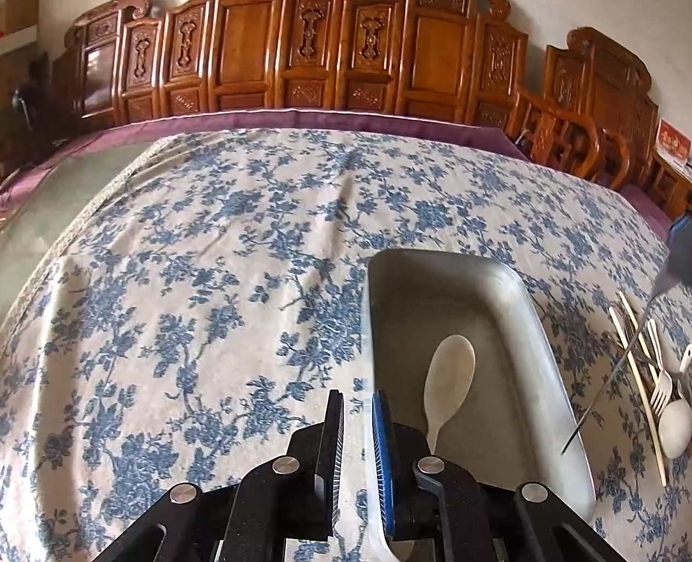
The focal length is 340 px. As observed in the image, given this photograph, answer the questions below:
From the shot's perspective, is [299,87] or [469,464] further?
[299,87]

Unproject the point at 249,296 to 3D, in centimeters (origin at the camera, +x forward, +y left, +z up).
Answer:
(27.3, 8.0, -1.2)

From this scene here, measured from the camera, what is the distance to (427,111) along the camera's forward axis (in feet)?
3.623

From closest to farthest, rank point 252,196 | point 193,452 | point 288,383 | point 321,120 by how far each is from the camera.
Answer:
1. point 193,452
2. point 288,383
3. point 252,196
4. point 321,120

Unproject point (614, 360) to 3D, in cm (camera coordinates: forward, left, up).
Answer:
(24.6, -26.6, -7.1)

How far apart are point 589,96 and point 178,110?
1683 mm

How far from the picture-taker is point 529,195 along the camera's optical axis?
47.4cm

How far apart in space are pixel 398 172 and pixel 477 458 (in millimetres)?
395

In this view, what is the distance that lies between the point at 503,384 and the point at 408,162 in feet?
1.255

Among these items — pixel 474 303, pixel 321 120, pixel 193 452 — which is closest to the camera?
pixel 193 452

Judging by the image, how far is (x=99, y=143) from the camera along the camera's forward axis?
0.929 metres

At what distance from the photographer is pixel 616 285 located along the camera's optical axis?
334 mm

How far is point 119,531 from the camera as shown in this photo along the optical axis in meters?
0.124

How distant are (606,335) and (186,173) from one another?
1.900 feet

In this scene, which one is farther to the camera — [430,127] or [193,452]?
[430,127]

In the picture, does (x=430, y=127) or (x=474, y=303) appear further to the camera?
(x=430, y=127)

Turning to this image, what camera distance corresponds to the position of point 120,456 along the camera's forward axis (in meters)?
0.162

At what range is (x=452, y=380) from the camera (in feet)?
0.670

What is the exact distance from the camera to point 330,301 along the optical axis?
0.900 ft

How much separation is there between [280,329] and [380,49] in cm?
116.3

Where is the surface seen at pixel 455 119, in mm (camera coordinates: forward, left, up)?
(1112, -402, 620)

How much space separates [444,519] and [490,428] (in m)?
0.169

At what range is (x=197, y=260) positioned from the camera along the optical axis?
0.299m
